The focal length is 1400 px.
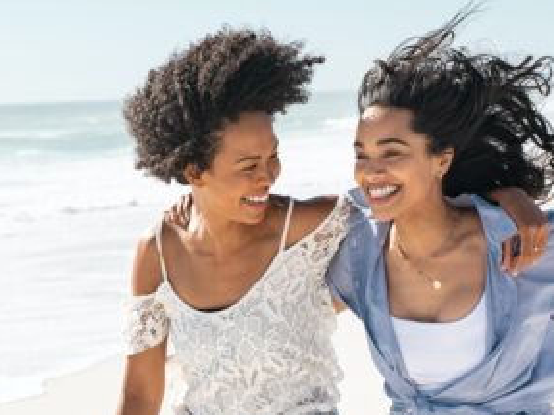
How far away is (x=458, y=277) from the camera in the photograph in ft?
11.1

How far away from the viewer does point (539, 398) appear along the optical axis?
3.36 meters

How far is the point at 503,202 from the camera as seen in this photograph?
345 centimetres

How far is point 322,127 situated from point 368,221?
175ft

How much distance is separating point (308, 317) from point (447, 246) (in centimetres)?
40

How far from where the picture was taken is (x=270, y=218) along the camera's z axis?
3640 millimetres

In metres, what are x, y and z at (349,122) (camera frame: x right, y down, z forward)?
(2.99, -3.56, 58.48)

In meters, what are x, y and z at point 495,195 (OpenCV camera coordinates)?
(0.54, -0.03, 3.52)

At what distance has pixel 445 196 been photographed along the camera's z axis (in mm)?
3619

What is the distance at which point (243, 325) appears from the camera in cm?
349

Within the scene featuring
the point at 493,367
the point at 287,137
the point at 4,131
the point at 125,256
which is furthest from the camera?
the point at 4,131

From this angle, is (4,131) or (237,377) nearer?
(237,377)

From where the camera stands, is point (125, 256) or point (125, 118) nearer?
point (125, 118)

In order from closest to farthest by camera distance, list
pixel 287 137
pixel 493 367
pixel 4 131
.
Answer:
pixel 493 367 → pixel 287 137 → pixel 4 131

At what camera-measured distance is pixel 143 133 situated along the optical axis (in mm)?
3716

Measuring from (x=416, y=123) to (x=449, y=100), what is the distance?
10 cm

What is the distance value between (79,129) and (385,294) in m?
64.1

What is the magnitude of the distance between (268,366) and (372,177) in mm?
537

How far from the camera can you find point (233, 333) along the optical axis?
349 cm

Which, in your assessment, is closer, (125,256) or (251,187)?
(251,187)

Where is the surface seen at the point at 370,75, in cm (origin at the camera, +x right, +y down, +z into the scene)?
(23, -33, 349)

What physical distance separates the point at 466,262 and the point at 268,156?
22.7 inches

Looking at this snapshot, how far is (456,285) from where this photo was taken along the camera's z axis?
3.38 m
